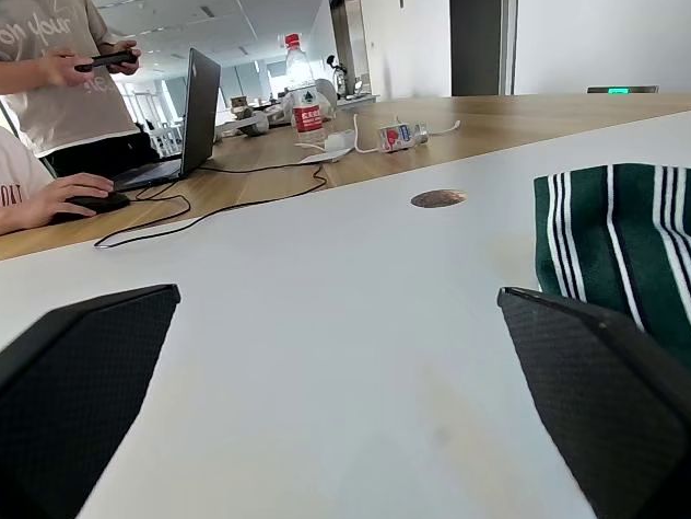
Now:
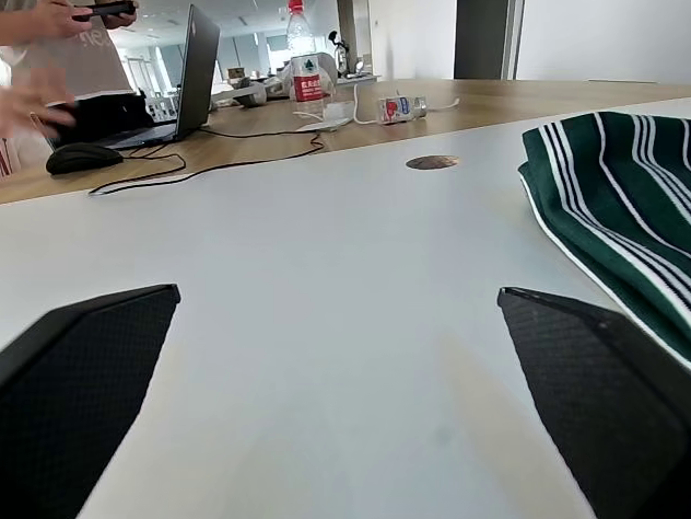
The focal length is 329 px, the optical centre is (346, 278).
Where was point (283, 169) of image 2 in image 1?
[287, 209]
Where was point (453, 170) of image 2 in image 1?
[459, 207]
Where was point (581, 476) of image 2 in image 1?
on the gripper
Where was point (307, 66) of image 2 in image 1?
[307, 98]
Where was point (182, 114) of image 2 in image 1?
[186, 154]
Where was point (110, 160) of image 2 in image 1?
[118, 204]
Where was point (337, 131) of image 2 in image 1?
[339, 162]
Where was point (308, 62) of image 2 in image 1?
[307, 94]
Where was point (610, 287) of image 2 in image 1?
hidden
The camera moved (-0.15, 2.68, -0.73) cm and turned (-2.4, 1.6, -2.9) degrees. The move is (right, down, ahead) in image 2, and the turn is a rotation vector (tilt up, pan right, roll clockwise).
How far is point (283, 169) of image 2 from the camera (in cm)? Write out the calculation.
Same point in image 1: (287, 209)
Lens distortion: small
With the camera's turn undone = (287, 209) rotated by (2.4, -1.6, 2.9) degrees = (281, 191)
Parallax in y = 191 − 169 = 22 px
Pixels from centre = 191 − 278 = -87 px
Depth = (focal length × move down − pixels from centre × move ahead) ÷ parallax = (329 × 2.68 − (-87) × (-0.73)) ÷ 22 = (881.72 − 63.51) ÷ 22 = 818.21 ÷ 22 = 37.2 cm
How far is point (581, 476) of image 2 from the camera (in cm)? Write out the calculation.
Same point in image 1: it moves with the camera, so can't triangulate
Depth by eye ≈ 6.0 cm
